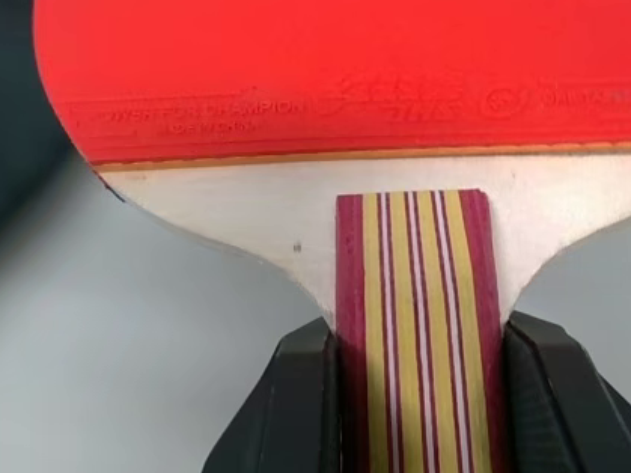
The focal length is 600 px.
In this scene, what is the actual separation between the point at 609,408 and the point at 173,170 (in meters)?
0.078

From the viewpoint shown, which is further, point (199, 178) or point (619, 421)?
point (199, 178)

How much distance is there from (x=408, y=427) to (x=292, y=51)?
6.8cm

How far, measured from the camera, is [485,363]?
0.080 meters

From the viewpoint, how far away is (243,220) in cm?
10.2

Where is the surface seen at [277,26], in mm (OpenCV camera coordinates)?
(-6, -37, 109)

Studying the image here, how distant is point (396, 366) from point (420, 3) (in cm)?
6.7

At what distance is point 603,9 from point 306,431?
93mm

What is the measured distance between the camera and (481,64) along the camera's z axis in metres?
0.106

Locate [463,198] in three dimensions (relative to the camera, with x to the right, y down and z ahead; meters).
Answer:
(0.024, -0.006, 0.097)

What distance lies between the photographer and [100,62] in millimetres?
111

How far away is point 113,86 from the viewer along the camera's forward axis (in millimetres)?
110

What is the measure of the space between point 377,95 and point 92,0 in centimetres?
5.5

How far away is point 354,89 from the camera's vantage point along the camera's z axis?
106 mm

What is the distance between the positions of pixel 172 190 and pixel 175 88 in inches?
0.74

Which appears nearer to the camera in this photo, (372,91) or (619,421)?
(619,421)

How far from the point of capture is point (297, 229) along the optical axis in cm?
9.9

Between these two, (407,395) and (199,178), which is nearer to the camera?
(407,395)

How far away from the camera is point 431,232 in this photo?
0.304 feet

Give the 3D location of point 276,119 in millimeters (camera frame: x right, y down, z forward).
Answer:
(-7, -20, 106)

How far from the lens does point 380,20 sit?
0.355ft
